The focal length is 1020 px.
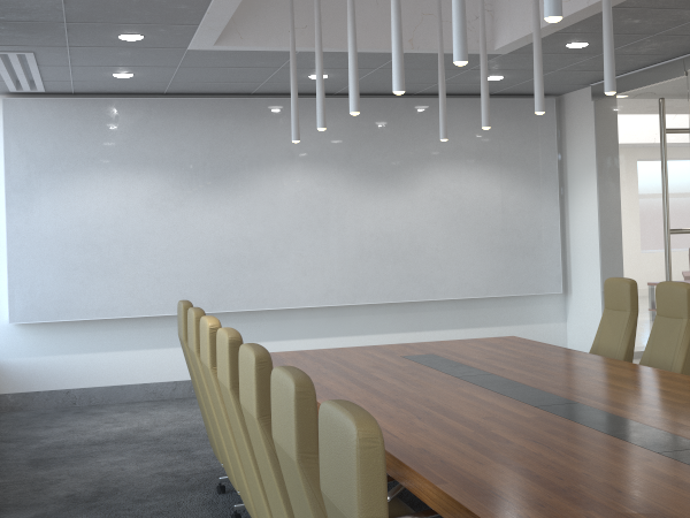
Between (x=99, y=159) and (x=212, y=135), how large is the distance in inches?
50.6

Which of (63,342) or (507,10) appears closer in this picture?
(507,10)

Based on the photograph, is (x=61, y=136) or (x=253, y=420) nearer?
(x=253, y=420)

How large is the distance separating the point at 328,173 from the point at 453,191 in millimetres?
1591

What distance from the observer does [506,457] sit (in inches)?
168

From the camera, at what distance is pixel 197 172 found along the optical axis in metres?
11.7

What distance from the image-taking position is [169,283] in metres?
11.7

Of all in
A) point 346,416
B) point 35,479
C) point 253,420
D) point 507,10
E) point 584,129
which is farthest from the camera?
point 584,129

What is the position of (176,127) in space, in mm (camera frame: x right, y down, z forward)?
(-1918, -1503, 11646)

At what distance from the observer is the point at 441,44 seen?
8909 millimetres

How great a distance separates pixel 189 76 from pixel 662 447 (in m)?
7.33

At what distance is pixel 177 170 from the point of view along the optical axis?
459 inches

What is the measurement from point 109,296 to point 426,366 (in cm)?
541

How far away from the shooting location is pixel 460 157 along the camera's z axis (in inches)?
491

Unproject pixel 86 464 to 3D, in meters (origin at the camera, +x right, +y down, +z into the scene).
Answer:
(-2.14, 1.70, 8.64)

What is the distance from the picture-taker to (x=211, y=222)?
11.8 metres

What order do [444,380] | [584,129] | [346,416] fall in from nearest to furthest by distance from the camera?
1. [346,416]
2. [444,380]
3. [584,129]

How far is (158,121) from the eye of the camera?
38.0 ft

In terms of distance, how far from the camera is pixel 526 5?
8648 mm

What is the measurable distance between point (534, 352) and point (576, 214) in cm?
537

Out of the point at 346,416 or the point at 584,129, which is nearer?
the point at 346,416

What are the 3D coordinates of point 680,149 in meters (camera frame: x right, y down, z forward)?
(3.43, -1.12, 10.29)

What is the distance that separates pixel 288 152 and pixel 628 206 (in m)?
3.96
